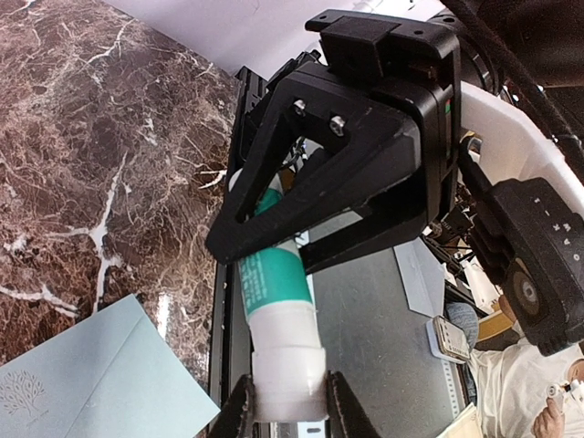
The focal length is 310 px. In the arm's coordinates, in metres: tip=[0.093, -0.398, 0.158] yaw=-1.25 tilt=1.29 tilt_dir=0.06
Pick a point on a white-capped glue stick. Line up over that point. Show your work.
White-capped glue stick: pixel (288, 358)
Going straight down, the gripper lands at: (153, 414)
Offset right in the image ≈ -0.012 m (as if seen from straight overhead; perspective puts the point's pixel right of the landing spot)
Offset up in the image ≈ 0.004 m
Image right, in the arm's axes = (cos(yaw), sin(yaw)) = (cos(-1.25), sin(-1.25)) = (0.315, -0.949)
Image up, in the arm's axes = (-sin(yaw), cos(yaw)) = (0.949, 0.315)
Move = offset right · image right + offset up · image up = -0.012 · (0.315, -0.949) + 0.004 · (0.949, 0.315) = (0.000, 0.013) m
Target = tip + move = (0.093, -0.398) + (0.000, 0.013) = (0.093, -0.385) m
Length of the move = √(0.000² + 0.013²) = 0.013 m
Lined up to begin with (within 0.02 m)? 0.013 < 0.02, so yes
